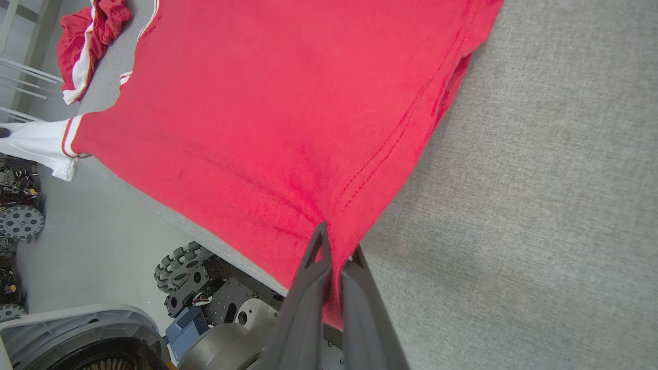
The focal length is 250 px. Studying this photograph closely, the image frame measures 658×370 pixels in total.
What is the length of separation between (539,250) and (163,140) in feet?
0.936

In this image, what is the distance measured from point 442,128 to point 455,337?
0.120m

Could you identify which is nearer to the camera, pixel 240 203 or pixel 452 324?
pixel 452 324

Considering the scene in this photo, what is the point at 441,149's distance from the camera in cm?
15.2

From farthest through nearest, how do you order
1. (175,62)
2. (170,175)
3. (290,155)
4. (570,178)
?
1. (175,62)
2. (170,175)
3. (290,155)
4. (570,178)

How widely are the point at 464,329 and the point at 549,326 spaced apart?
0.128ft

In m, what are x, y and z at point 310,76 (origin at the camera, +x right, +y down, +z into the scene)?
(-0.014, -0.091, 0.179)

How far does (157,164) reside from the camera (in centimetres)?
22.2

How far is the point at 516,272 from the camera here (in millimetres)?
130

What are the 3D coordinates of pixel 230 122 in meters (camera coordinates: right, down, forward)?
(-0.078, -0.065, 0.200)

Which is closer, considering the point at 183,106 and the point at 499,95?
the point at 499,95

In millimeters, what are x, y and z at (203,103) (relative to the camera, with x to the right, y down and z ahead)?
(-109, -88, 217)

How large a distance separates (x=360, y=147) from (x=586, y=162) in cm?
11.4

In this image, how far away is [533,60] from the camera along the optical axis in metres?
0.134

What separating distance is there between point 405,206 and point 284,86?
0.408 feet

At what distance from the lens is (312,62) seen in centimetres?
17.9

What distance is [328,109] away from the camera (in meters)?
0.168

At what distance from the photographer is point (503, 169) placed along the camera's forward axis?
136mm

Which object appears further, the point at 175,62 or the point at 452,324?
the point at 175,62

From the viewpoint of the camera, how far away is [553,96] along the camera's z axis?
0.129 meters

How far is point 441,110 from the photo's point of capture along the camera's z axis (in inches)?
5.58

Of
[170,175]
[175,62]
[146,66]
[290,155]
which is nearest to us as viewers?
[290,155]

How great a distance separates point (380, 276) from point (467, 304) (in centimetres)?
5.0
